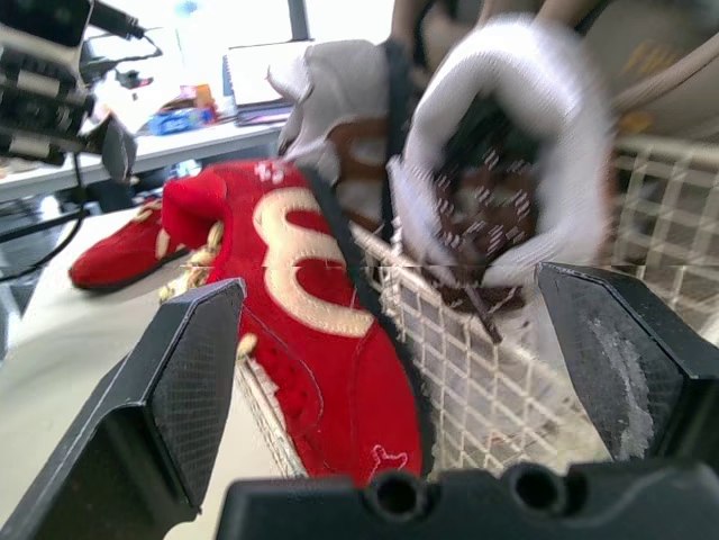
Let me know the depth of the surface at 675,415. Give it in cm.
about 6.1 centimetres
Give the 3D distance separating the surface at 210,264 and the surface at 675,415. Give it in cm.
about 16.0 centimetres
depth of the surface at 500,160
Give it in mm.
about 128 millimetres
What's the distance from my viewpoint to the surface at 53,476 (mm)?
about 53 millimetres
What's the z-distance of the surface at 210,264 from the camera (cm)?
about 18.0 centimetres
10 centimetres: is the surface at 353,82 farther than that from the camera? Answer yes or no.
yes
